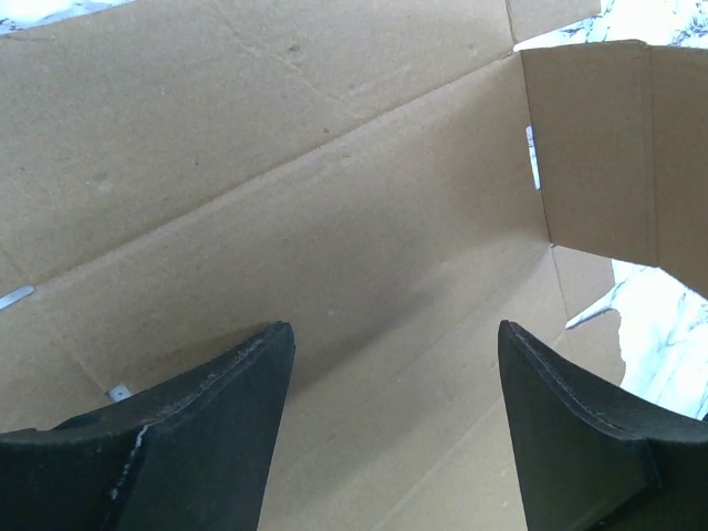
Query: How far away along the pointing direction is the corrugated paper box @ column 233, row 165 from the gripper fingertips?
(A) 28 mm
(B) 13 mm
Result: (A) 28 mm
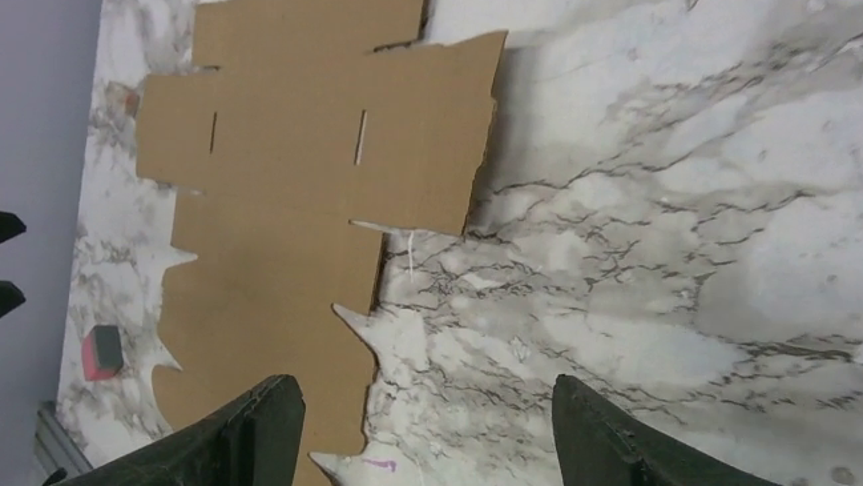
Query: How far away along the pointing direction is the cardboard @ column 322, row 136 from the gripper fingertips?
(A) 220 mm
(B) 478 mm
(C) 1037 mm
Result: (A) 220 mm
